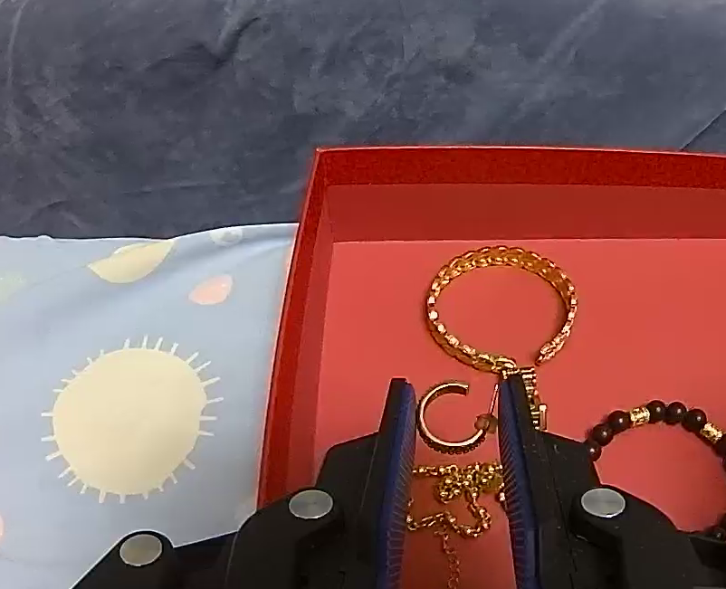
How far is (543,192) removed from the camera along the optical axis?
0.217 metres

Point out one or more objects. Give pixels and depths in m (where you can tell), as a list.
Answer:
- red tray (553,171): 0.210 m
- gold bracelet (501,308)
- dark bead bracelet (675,455)
- gold hoop earring (448,419)
- sun-print blue cloth (4,421): 0.190 m

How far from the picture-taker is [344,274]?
231 mm

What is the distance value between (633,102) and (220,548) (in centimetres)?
63.0

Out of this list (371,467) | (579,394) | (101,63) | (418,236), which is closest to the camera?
(371,467)

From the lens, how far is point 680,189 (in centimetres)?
21.1

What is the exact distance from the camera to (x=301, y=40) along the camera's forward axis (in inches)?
22.53

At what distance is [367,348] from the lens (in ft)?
0.680

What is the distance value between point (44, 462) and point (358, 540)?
159 millimetres

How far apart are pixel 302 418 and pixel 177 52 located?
0.565 m

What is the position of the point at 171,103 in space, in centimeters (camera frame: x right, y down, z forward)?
(-24.2, -22.6, 63.3)

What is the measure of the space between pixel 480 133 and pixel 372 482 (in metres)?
0.574

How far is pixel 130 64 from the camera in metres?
0.603

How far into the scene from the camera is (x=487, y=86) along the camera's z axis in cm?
57.6

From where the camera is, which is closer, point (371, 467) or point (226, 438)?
point (371, 467)

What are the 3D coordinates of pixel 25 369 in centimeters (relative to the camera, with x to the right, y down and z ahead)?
(-14.4, 3.3, 20.5)

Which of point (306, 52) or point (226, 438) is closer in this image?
point (226, 438)

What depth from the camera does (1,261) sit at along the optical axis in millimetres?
248
